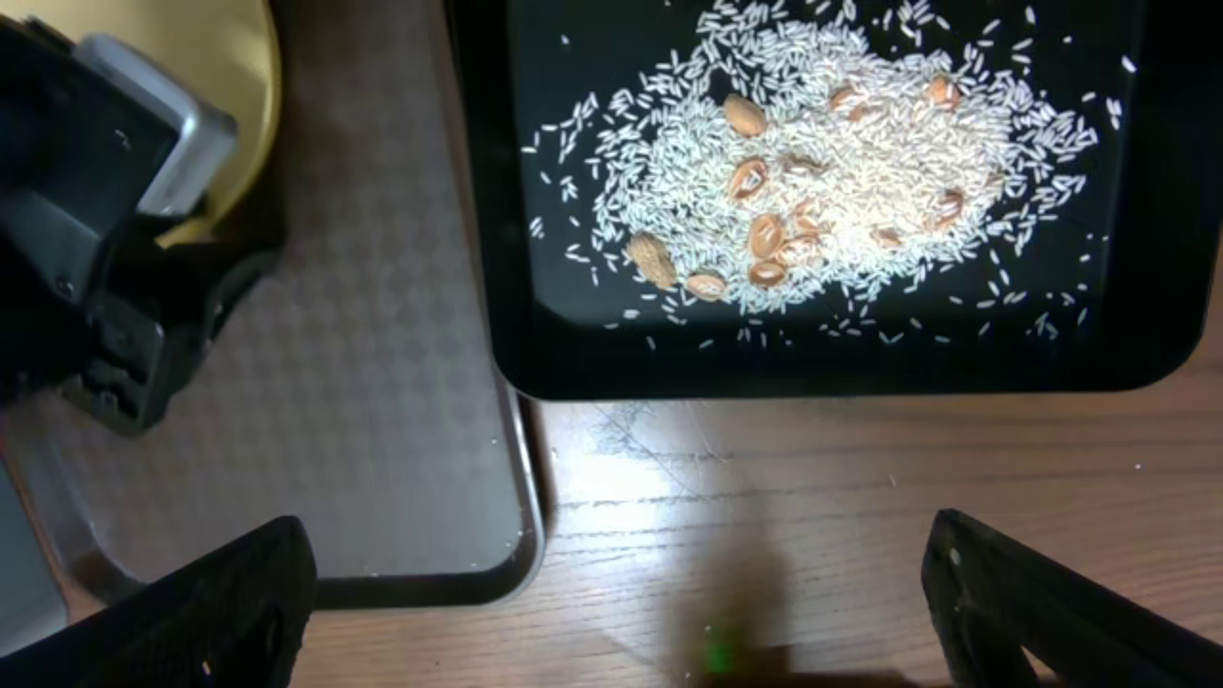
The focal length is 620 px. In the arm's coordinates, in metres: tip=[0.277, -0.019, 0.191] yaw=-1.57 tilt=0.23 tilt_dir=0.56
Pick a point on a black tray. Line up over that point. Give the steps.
Black tray: at (1149, 203)
Spot straight below the gripper: (660, 314)
Gap right in the picture ≈ 0.192 m
Gap up in the picture ≈ 0.053 m
Picture right, in the arm's axes = (cos(yaw), sin(yaw)) = (cos(-1.57), sin(-1.57)) = (0.001, -1.000)
Picture up, in the arm's axes = (-sin(yaw), cos(yaw)) = (1.000, 0.001)
Move = gap right × picture right + gap up × picture up = 0.192 × (0.001, -1.000) + 0.053 × (1.000, 0.001) = (0.053, -0.192) m
Target = tip + move = (0.277, -0.019) + (0.053, -0.192) = (0.330, -0.211) m
Distance to move = √(0.053² + (-0.192)²) = 0.199 m
Lined up already (within 0.02 m)? 0.199 ≥ 0.02, so no
